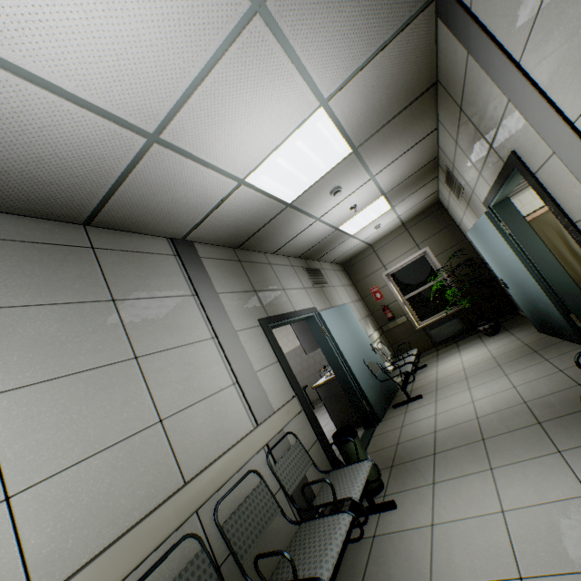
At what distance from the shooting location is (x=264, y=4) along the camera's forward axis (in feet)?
5.24

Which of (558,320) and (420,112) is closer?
(420,112)

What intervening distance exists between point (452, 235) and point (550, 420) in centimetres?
559

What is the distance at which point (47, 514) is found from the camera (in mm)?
1383

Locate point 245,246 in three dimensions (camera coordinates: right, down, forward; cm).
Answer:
(-65, -64, 423)

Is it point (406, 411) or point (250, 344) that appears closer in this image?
point (250, 344)

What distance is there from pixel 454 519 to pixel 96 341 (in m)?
2.85

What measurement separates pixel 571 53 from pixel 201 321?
3016mm

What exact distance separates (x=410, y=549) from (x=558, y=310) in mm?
3352

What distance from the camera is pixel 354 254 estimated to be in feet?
27.0

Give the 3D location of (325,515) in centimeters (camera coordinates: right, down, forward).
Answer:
(25, 163, 211)

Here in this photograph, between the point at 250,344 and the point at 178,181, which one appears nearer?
the point at 178,181

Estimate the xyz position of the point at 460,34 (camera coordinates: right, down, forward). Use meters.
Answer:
(1.20, -1.80, 2.05)

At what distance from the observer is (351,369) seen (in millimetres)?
4859

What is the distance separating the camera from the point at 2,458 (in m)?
1.36

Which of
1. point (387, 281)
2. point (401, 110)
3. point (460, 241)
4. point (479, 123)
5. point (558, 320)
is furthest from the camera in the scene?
point (387, 281)

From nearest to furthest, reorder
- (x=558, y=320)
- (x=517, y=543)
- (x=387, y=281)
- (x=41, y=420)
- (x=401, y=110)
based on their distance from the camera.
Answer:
(x=41, y=420) < (x=517, y=543) < (x=401, y=110) < (x=558, y=320) < (x=387, y=281)

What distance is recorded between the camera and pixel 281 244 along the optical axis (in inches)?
191

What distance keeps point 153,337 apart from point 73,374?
0.63 metres

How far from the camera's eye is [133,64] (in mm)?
1535

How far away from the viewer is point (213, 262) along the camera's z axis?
3.55 m

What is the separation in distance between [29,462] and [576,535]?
2898mm

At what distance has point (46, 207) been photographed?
2049 millimetres
